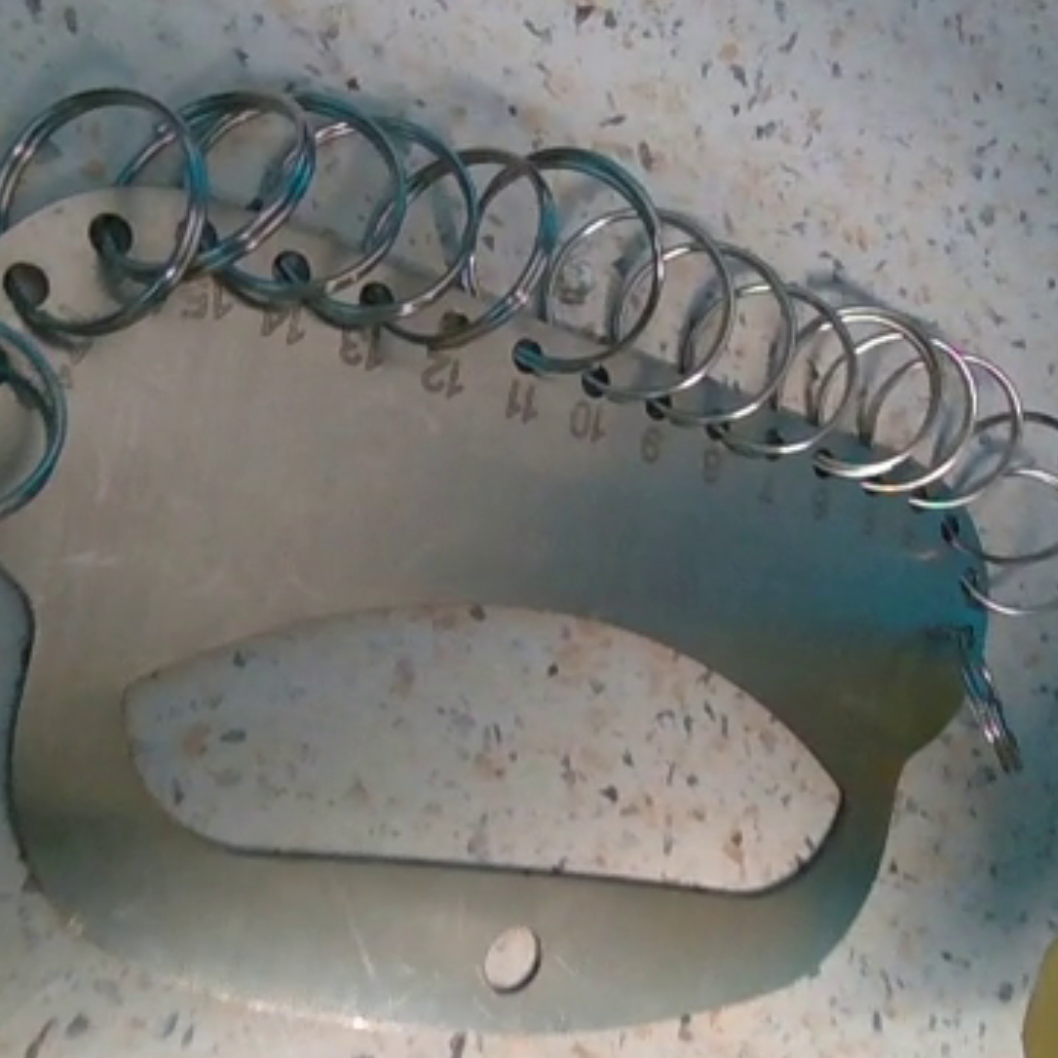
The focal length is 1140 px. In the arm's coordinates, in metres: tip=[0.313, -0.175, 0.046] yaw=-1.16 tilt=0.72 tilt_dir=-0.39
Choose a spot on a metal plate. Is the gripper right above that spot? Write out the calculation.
Metal plate: at (267, 472)
Going straight down, the gripper lands at: (306, 892)
Offset right in the picture ≈ -0.005 m
Offset up in the picture ≈ 0.045 m
Picture right, in the arm's axes = (cos(yaw), sin(yaw)) = (cos(-1.16), sin(-1.16)) = (0.399, -0.917)
Picture up, in the arm's axes = (-sin(yaw), cos(yaw)) = (0.917, 0.399)
Move = offset right * picture right + offset up * picture up = -0.005 * (0.399, -0.917) + 0.045 * (0.917, 0.399) = (0.039, 0.023) m
Goal = tip + move = (0.313, -0.175) + (0.039, 0.023) = (0.352, -0.152) m
Distance to move = sqrt(0.039^2 + 0.023^2) = 0.045 m
Lined up (within 0.02 m)? 0.045 >= 0.02, so no
